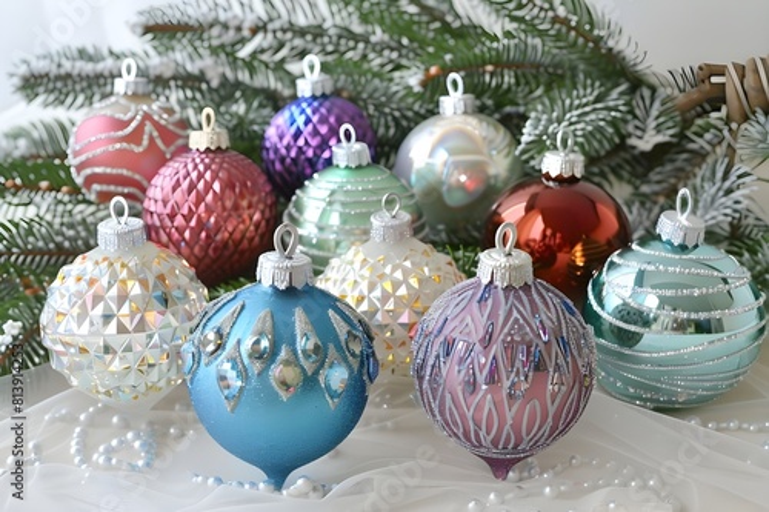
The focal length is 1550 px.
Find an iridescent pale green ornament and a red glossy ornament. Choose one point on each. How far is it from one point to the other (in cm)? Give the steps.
Iridescent pale green ornament: pixel (122, 315), depth ≈ 72.9 cm
Red glossy ornament: pixel (213, 206), depth ≈ 82.8 cm
Offset across the image ≈ 6.3 cm
Depth offset = 82.8 - 72.9 = 9.9 cm
Straight-line distance = sqrt(offset across the image^2 + depth offset^2) = sqrt(6.3^2 + 9.9^2) = 11.7 cm
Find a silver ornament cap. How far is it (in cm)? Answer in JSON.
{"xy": [505, 262], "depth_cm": 69.4}
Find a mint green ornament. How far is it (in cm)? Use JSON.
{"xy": [345, 202], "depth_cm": 82.3}
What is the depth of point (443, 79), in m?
0.933
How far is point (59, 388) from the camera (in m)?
0.801
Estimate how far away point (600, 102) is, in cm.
89.5
